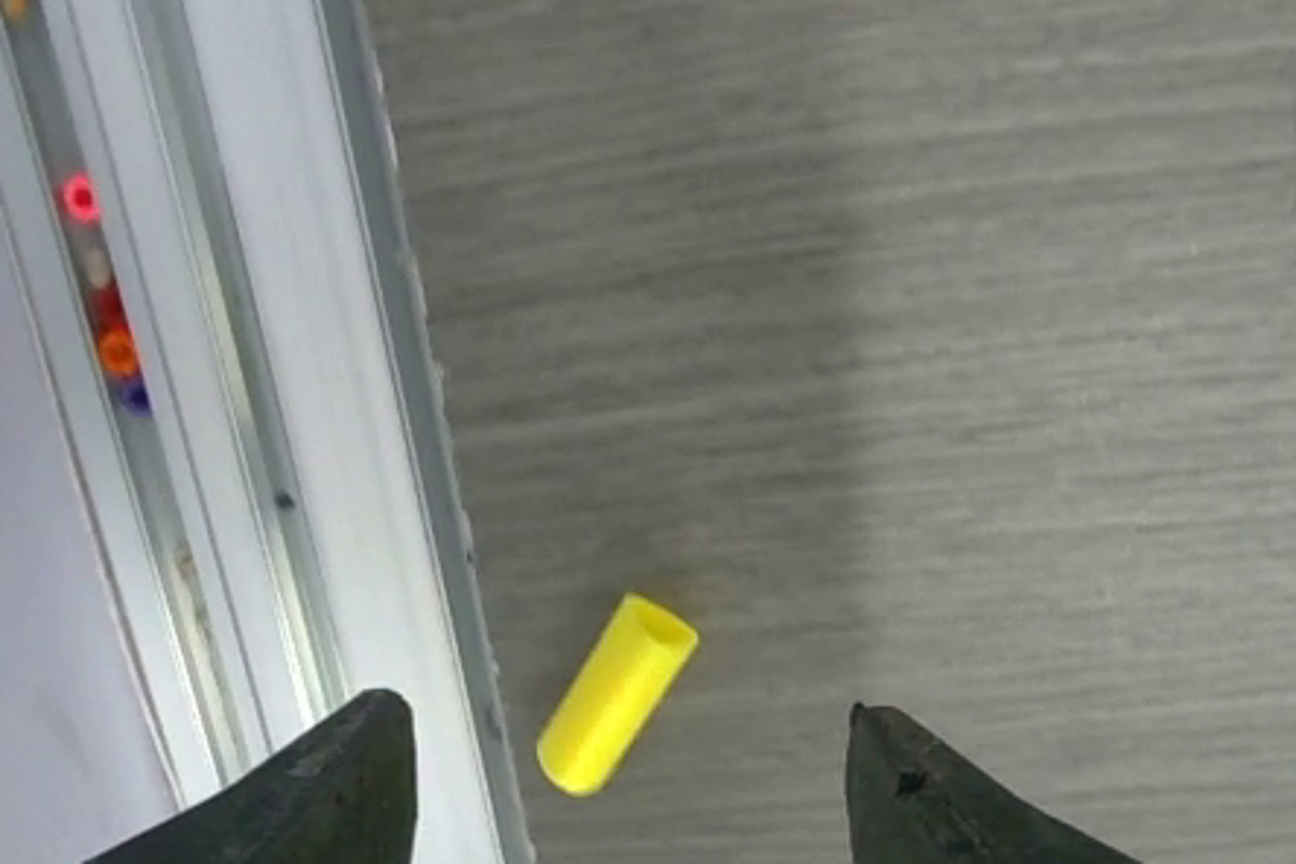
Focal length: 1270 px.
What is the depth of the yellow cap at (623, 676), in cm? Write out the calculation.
Physical size ≈ 3.3 cm
Edges: (554, 781), (667, 611)
Apparent size = √((667 − 554)² + (781 − 611)²) = 204 px
Depth = focal length × physical size ÷ apparent size = 1270 × 3.3 ÷ 204 = 20.5 cm
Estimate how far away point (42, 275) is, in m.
0.237
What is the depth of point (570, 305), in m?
0.183
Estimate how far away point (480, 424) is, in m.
0.191
